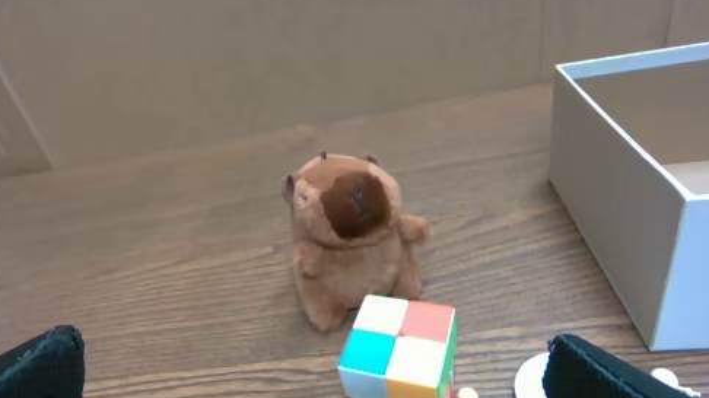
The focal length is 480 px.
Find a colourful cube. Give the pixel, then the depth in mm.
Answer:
(401, 366), 228 mm

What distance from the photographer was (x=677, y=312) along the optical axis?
0.25m

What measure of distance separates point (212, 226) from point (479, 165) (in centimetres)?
26.2

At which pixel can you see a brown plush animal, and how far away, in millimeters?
(350, 235), 278 millimeters

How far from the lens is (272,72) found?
1.875ft

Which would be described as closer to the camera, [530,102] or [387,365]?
[387,365]

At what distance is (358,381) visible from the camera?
232 millimetres

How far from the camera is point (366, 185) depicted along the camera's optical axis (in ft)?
0.90

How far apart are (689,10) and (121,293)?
0.68m

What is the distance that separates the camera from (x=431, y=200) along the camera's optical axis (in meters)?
0.43

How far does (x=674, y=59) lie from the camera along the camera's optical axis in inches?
14.26

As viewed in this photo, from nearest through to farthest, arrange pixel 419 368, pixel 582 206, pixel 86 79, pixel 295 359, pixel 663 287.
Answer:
pixel 419 368 → pixel 663 287 → pixel 295 359 → pixel 582 206 → pixel 86 79

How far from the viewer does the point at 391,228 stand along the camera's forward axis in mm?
290

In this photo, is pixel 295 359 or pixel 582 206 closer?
pixel 295 359

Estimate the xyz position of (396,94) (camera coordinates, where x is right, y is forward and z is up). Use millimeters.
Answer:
(51, 599, 133)

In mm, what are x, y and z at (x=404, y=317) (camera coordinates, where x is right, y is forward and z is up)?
(26, 254, -62)

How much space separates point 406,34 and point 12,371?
0.55 m

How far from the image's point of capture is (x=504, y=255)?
35.4cm

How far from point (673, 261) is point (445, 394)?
12.5 centimetres
